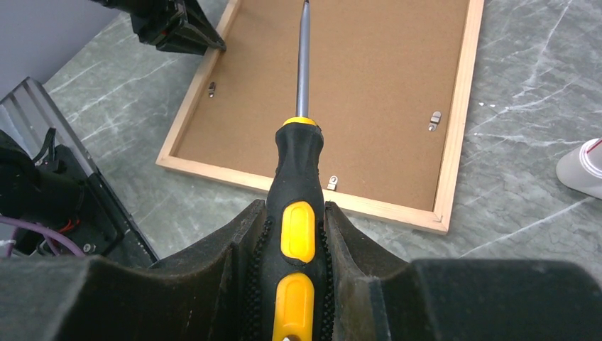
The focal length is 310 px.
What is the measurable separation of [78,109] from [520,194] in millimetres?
604

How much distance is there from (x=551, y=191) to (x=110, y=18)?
71.5 cm

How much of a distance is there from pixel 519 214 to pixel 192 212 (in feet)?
1.114

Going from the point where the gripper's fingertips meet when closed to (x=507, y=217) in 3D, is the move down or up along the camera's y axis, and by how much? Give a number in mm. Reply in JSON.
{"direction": "down", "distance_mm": 25}

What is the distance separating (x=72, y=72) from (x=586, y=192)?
2.335 ft

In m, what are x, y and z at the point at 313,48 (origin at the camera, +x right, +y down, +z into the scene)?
(0.009, -0.152, 0.390)

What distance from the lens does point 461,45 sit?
1.110ft

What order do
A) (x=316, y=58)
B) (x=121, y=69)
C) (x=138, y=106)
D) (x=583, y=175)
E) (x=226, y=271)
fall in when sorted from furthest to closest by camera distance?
(x=121, y=69)
(x=138, y=106)
(x=316, y=58)
(x=583, y=175)
(x=226, y=271)

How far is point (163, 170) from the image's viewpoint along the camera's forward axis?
396mm

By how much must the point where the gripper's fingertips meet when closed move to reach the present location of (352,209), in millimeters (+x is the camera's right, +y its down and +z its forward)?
(50, 20, 150)

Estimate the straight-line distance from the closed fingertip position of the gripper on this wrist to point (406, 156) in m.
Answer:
0.197

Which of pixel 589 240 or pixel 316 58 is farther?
pixel 316 58

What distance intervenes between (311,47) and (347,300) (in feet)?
1.239

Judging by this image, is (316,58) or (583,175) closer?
(583,175)

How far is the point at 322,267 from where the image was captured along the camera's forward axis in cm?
9.9

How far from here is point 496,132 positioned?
307 millimetres

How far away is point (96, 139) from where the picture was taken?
448 millimetres

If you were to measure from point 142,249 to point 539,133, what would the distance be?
0.445m

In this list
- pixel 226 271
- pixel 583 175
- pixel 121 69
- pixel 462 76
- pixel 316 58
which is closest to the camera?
pixel 226 271

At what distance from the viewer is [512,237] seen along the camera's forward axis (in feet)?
0.893

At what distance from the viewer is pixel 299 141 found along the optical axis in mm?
126

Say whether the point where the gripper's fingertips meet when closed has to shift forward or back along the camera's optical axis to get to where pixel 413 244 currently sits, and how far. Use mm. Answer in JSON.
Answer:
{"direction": "forward", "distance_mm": 142}

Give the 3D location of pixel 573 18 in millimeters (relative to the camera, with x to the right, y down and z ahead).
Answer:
(287, -162, 328)

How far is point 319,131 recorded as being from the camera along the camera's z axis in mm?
133

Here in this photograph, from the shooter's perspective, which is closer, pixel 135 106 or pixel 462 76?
pixel 462 76

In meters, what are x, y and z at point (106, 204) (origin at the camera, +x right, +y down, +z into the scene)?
(-0.258, 0.046, 0.395)

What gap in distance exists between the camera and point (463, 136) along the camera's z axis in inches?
12.37
